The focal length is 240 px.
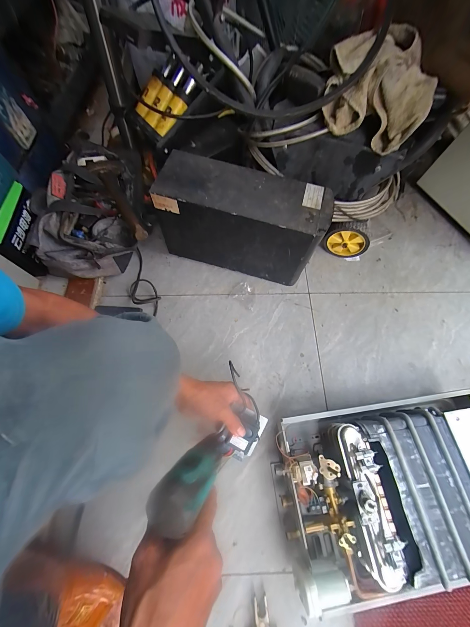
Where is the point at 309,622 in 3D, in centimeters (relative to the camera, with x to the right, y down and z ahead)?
(13.6, 56.6, 43.0)

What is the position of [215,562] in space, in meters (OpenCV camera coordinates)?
(-0.020, 0.258, 0.244)

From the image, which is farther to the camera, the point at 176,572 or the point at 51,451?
the point at 176,572

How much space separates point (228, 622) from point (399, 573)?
316mm

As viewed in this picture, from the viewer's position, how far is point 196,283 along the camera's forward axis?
0.695 metres

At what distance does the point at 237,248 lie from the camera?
1.957 feet

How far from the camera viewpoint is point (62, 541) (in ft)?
1.520

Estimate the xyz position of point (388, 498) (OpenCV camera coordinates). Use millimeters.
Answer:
(272, 328, 416)

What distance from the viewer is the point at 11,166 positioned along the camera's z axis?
58.0cm

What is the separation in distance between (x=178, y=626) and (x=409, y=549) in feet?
1.298

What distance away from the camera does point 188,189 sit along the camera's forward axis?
522mm

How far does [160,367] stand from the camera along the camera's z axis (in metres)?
0.208

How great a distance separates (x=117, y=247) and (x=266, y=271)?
39.9 cm

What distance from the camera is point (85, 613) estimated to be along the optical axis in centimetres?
39.5

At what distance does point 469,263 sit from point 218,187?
2.604ft

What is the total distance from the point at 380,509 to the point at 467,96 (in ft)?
2.382

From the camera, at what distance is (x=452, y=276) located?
2.298 ft

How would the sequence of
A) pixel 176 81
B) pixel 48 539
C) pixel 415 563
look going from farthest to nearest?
pixel 176 81 → pixel 48 539 → pixel 415 563

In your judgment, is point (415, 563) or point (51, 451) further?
point (415, 563)

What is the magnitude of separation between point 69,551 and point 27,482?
45.3 cm

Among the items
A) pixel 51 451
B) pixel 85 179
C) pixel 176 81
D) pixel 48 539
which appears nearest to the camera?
pixel 51 451

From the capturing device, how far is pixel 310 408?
0.560 meters

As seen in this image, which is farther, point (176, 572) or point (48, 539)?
point (48, 539)
